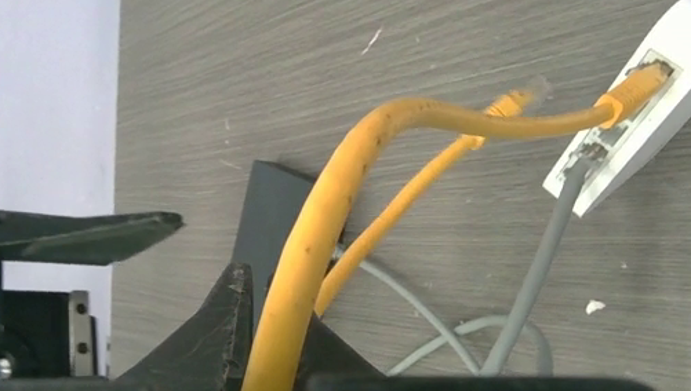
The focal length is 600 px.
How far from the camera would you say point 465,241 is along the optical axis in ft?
1.285

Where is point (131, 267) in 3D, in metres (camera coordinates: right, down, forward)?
(-0.260, 0.088, 0.698)

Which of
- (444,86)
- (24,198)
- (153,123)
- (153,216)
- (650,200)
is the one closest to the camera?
(153,216)

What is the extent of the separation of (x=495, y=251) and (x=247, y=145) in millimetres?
265

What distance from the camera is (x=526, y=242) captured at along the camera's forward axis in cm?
36.4

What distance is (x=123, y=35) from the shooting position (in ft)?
2.450

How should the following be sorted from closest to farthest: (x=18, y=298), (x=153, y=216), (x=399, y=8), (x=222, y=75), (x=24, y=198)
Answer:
1. (x=153, y=216)
2. (x=18, y=298)
3. (x=399, y=8)
4. (x=222, y=75)
5. (x=24, y=198)

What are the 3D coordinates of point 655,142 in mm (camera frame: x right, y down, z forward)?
(136, -23, 282)

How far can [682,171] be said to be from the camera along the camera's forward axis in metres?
0.314

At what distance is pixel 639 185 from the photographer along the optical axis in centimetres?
32.6

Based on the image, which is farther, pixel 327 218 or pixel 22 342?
pixel 22 342

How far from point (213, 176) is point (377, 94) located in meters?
0.214

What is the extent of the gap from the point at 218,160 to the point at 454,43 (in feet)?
0.895

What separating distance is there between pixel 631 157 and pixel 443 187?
0.495ft

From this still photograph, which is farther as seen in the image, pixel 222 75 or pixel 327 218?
pixel 222 75

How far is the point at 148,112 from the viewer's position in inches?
27.10

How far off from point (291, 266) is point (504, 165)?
1.016ft

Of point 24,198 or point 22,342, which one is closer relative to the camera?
point 22,342

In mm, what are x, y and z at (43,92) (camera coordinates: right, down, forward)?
(-397, -136, 745)

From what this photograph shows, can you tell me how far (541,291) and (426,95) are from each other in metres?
0.149

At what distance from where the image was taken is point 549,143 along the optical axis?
1.178 feet

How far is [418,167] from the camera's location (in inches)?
16.54

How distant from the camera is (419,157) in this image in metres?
0.421
